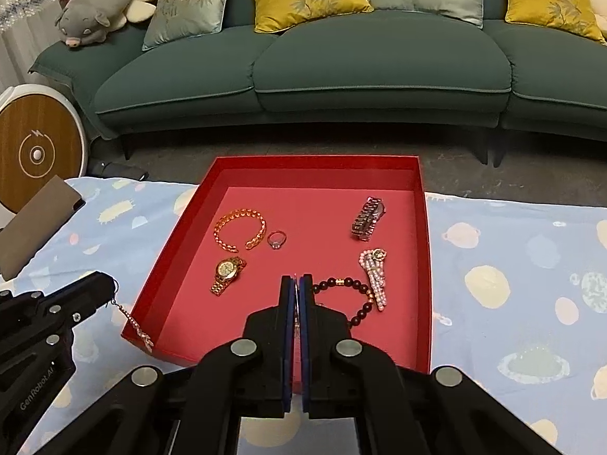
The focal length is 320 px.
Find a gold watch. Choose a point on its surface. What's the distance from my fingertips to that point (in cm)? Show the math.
Where the fingertips would meet: at (298, 289), depth ~ 12.9 cm
Gold watch: at (227, 271), depth ~ 30.4 cm
Ahead = object depth - fingertip depth = 30.4 - 12.9 = 17.5 cm
Right of the fingertips ~ -6.8 cm
Down from the fingertips ~ 3.2 cm
Total distance = sqrt(ahead**2 + right**2 + down**2) = sqrt(17.5**2 + (-6.8)**2 + 3.2**2) = 19.0 cm
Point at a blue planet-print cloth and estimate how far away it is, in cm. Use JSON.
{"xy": [540, 271], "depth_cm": 24.6}
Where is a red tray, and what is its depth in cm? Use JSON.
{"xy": [309, 198], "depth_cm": 37.9}
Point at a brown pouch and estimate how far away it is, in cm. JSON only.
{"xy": [45, 214], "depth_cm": 44.2}
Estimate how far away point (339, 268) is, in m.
0.303
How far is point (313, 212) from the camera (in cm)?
36.1
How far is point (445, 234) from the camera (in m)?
0.305
